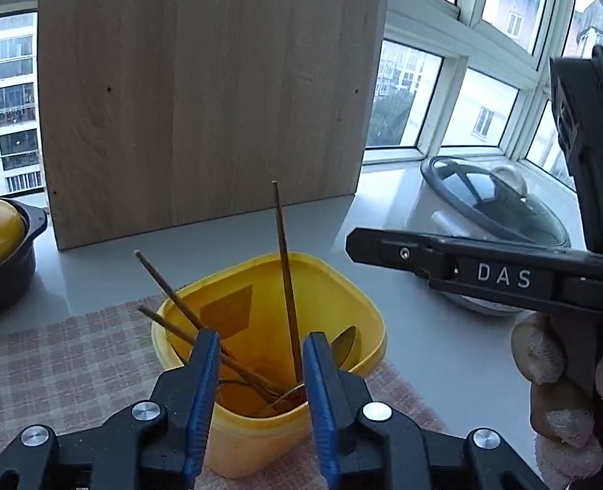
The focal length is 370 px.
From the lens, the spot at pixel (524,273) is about 11 centimetres away.
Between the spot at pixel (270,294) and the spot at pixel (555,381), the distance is 22 centimetres.
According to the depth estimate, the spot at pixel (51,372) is 28 centimetres from the camera.
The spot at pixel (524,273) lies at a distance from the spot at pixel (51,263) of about 49 centimetres.
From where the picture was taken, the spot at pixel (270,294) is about 30 centimetres away.
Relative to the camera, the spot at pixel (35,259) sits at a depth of 40 centimetres.
